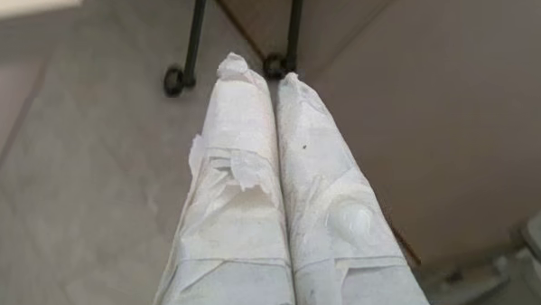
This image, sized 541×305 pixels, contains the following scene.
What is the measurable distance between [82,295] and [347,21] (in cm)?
115.9

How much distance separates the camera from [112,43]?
180.0 cm

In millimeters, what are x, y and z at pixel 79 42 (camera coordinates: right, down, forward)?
(-576, -334, 1717)

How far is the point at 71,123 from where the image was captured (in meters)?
1.57

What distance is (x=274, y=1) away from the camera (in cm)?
204.0

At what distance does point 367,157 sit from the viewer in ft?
6.66

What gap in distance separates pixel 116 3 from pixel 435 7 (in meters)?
1.00

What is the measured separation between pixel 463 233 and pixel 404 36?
650 mm

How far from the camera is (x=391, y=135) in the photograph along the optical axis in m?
1.95

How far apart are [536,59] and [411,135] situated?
44.4 centimetres

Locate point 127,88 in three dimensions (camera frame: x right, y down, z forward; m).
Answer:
(-0.437, -0.198, 1.756)

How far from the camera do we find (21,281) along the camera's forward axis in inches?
51.11

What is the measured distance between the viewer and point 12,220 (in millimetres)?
1350

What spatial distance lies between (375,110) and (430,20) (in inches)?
13.94

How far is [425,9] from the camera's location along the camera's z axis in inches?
67.91

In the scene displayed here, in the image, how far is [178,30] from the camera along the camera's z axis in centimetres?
200.6

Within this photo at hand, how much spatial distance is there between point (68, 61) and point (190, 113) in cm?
41.1

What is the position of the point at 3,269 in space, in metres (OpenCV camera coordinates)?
(-0.605, 0.263, 1.285)
